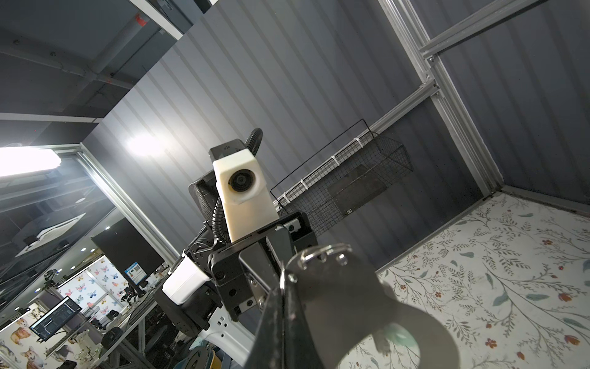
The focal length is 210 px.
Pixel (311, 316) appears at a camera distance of 9.8cm.
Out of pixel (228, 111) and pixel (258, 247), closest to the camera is pixel (258, 247).
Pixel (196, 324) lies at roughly 42.7cm from the camera.
